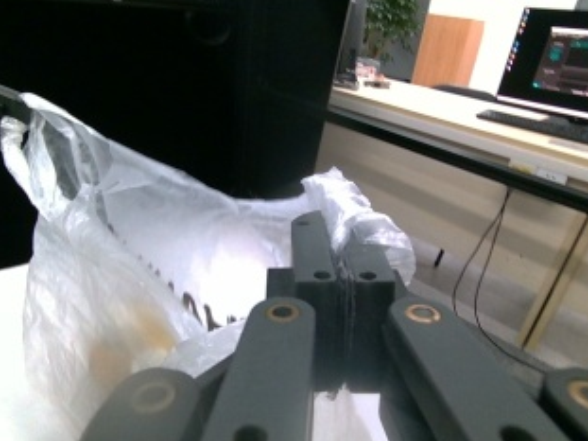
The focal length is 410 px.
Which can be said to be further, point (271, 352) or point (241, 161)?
point (241, 161)

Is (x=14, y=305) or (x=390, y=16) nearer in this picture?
(x=14, y=305)

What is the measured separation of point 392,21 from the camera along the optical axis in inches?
185.77

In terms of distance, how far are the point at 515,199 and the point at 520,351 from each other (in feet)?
1.903

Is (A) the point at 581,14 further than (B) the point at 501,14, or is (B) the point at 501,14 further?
(B) the point at 501,14

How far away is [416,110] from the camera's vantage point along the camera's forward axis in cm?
158.3

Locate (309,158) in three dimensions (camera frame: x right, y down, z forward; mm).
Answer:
(58, -242, 1596)

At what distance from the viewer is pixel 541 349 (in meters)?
1.571

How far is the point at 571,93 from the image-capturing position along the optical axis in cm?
155.1

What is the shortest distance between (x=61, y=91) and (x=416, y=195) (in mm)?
1333

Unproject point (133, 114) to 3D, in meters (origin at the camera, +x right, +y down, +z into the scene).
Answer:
(-0.575, -0.379, 1.462)

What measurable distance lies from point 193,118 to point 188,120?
0.025 metres

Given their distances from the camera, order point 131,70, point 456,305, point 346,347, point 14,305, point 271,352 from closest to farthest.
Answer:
point 271,352 → point 346,347 → point 14,305 → point 131,70 → point 456,305

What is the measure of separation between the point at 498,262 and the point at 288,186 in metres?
0.851

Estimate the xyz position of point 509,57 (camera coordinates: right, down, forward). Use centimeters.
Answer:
(87.3, -66.0, 166.3)

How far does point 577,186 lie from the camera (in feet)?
4.093

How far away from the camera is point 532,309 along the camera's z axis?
1479 millimetres

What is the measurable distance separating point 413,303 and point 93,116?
1519mm

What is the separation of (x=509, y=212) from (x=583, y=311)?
398 millimetres

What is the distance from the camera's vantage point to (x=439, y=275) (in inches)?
76.57

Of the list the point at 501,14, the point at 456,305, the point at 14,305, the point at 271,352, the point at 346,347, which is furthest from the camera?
the point at 501,14

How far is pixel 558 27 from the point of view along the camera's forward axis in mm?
1528

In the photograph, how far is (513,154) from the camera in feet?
4.400
